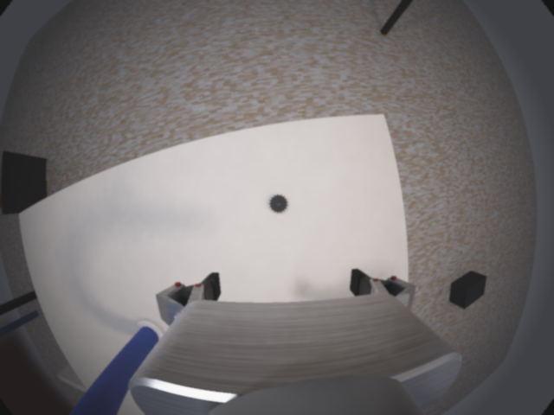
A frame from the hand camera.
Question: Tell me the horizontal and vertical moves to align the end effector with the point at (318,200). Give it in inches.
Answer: 3.5 in right and 2.2 in up

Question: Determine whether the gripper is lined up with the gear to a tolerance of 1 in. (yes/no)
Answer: no

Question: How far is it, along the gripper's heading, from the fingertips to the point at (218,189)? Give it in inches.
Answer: 11.3 in

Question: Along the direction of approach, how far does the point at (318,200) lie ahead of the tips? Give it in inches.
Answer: 11.6 in

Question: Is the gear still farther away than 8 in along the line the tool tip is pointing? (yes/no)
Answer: yes

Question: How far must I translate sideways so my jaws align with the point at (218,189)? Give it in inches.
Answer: 5.0 in left

